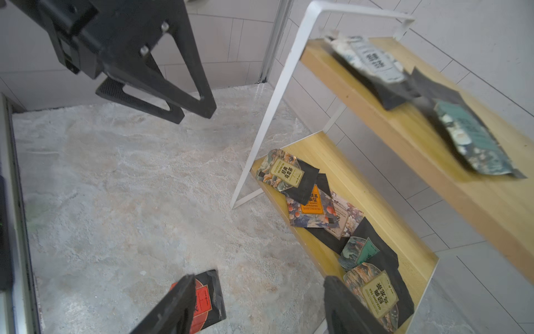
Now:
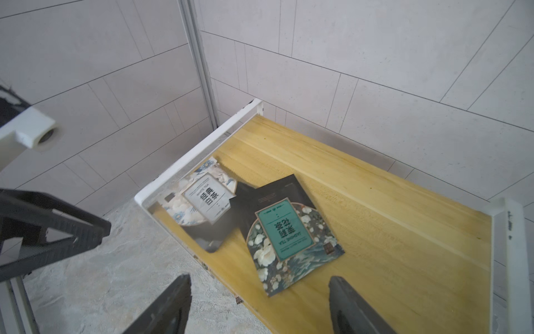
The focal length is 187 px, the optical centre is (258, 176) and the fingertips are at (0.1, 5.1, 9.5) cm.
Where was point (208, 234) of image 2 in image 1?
[383, 88]
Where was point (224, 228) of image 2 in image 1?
[398, 95]
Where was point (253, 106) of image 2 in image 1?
[401, 18]
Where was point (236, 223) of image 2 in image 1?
[409, 98]
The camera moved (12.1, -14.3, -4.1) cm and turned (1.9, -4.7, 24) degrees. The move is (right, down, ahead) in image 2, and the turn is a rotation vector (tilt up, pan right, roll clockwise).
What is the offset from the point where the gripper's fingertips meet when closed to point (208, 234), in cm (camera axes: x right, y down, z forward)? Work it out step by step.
Match in image 1: (383, 88)
Lens distortion: small
Corrected for the turn = (383, 88) rotated by (-1.9, 4.7, -24) degrees = (355, 44)
Parallax in y = 44 - 234 = -190 px
Pixels from centre = 44 - 176 = -132 px
Depth = (focal length · move down - pixels from centre · move ahead) / parallax = (187 · (-14.3) - (-132) · (-4.1)) / (-190) = (-2674.1 - 541.2) / (-190) = -3215.3 / (-190) = 16.9 cm
Right of the camera ≈ -4.6 cm
Down from the camera ≈ 4.8 cm
From the fingertips = (right, down, depth) - fingertips = (-4.6, 4.8, 16.9) - (0.1, 5.1, 9.5) = (-4.7, -0.3, 7.4) cm
Between the fingers? no
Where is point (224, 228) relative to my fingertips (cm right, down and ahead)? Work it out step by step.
Match in image 1: (398, 95)
Lens distortion: small
Corrected for the turn = (398, 95) rotated by (-1.9, 4.7, -24) degrees = (373, 43)
Parallax in y = 43 - 228 = -185 px
Pixels from centre = 43 - 176 = -133 px
Depth = (focal length · move down - pixels from centre · move ahead) / parallax = (187 · (-14.3) - (-133) · (-4.1)) / (-185) = (-2674.1 - 545.3) / (-185) = -3219.4 / (-185) = 17.4 cm
Right of the camera ≈ -3.2 cm
Down from the camera ≈ 4.5 cm
From the fingertips = (right, down, depth) - fingertips = (-3.2, 4.5, 17.4) - (0.1, 5.1, 9.5) = (-3.3, -0.6, 7.9) cm
Between the fingers? no
